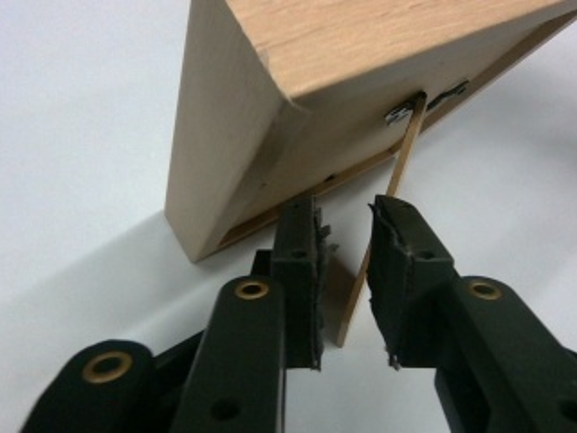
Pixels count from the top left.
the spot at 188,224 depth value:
13.9 cm.
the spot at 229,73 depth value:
6.6 cm.
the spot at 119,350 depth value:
6.2 cm.
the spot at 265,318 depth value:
6.5 cm.
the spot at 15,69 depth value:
22.2 cm.
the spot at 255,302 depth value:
6.9 cm.
